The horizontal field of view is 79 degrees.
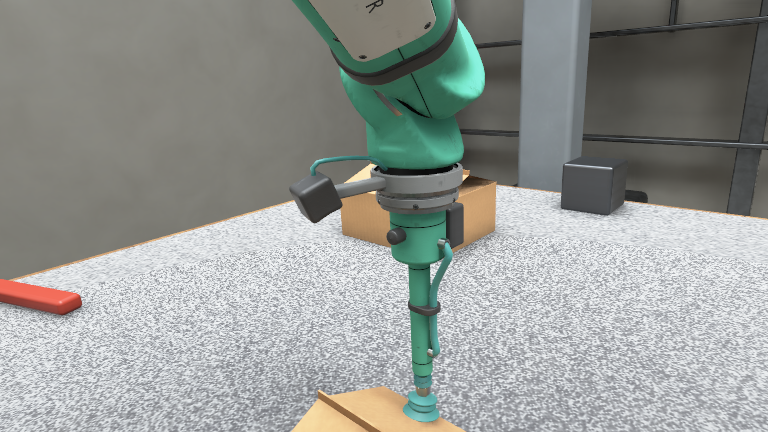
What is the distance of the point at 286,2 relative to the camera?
2.840 m

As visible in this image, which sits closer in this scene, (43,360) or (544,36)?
(43,360)

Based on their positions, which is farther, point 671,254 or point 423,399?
point 671,254

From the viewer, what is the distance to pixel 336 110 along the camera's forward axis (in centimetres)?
326.9

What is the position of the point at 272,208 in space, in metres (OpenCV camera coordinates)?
(-0.324, -0.022, 1.350)

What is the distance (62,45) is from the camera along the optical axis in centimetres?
205.2

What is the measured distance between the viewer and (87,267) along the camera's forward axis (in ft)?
3.214

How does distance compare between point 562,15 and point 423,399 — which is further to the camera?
point 562,15

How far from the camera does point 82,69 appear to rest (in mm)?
2121

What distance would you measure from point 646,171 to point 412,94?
10.088 feet

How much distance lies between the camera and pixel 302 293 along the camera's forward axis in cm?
80.5

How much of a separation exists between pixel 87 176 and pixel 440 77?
2.399 meters

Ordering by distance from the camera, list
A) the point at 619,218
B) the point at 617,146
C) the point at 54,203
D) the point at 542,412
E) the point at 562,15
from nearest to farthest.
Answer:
the point at 542,412 → the point at 619,218 → the point at 54,203 → the point at 562,15 → the point at 617,146

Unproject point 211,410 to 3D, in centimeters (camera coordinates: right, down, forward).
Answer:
(-19.6, 22.1, 52.9)

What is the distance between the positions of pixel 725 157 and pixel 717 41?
633 mm

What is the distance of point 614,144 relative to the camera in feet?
9.804

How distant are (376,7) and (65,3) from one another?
96.45 inches

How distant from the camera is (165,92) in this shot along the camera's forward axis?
2.403 metres

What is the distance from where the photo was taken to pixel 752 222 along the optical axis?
1019 millimetres

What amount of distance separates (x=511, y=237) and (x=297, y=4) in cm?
88.1

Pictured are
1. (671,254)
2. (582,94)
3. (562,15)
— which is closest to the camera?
(671,254)

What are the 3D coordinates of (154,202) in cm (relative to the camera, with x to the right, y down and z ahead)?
(-121.0, -7.1, 245.0)

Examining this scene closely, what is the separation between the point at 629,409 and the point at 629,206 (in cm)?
80.8
